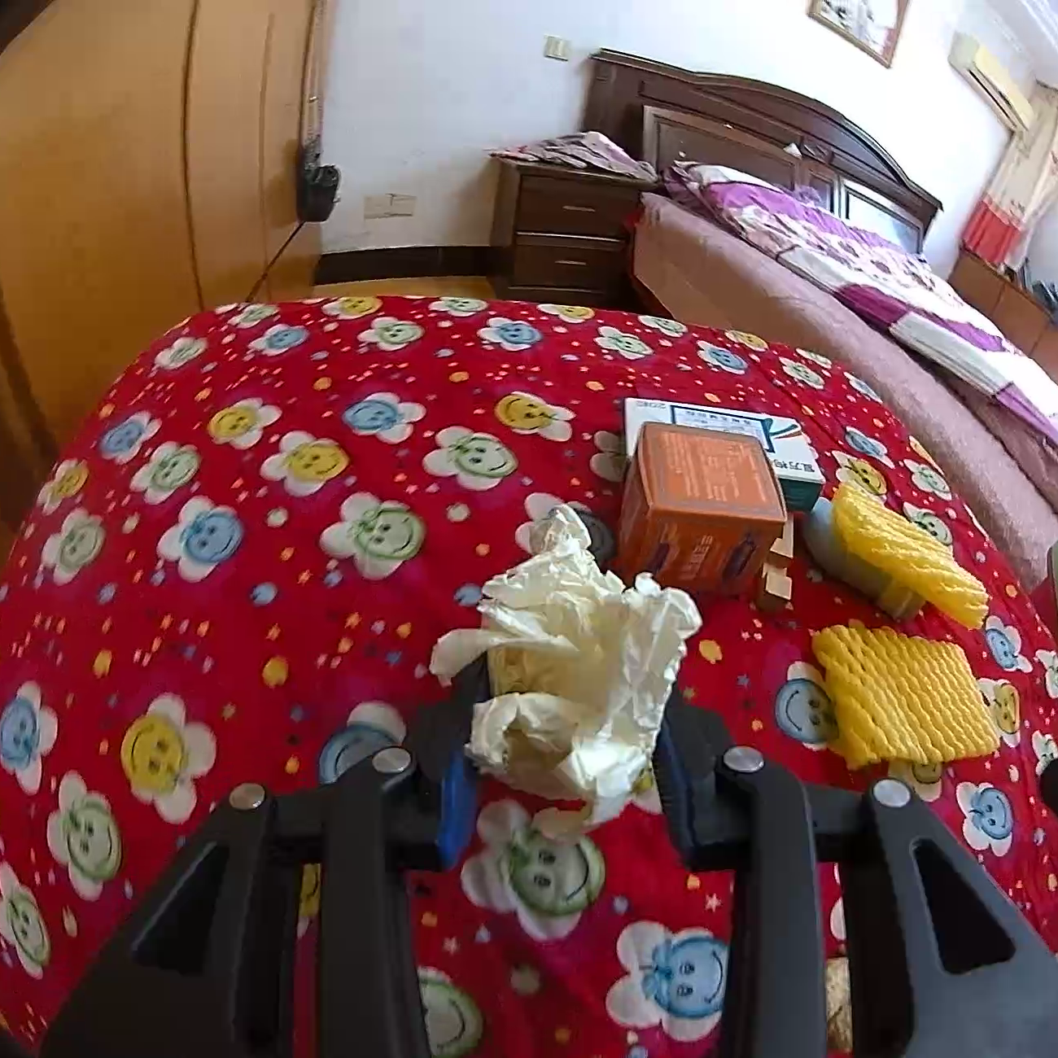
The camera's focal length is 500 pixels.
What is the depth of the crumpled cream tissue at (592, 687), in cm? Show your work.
True size ≈ 4.4 cm
Opposite edges: (479, 604), (658, 735)
Size in pixels = √((658 − 479)² + (735 − 604)²) = 222 px
Distance = focal length × true size / size in pixels = 500 × 4.4 / 222 = 9.9 cm
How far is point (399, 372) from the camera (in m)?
0.24
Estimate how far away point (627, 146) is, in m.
1.39
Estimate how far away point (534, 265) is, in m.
1.43
